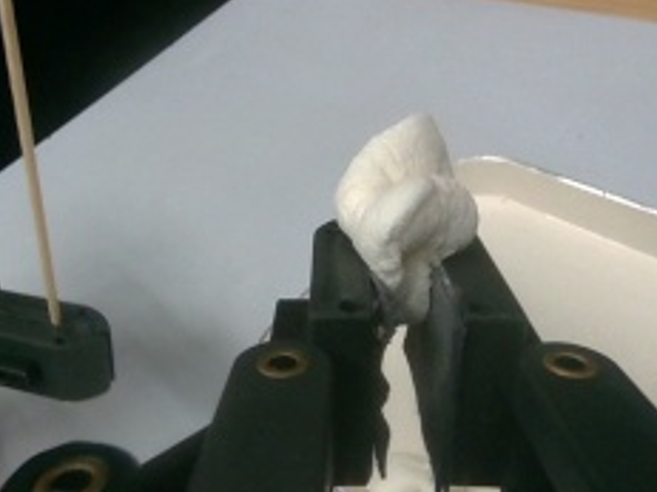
the surface at (237, 4) camera range	0.52 m
range the surface at (237, 4) to the surface at (328, 288)	0.49 m
range to the surface at (217, 345)	0.28 m
depth to the surface at (83, 180)	0.41 m
the surface at (132, 416) depth (from camera)	0.27 m
depth to the surface at (342, 24)	0.44 m
the surface at (132, 416) / the surface at (220, 83) distance	0.25 m
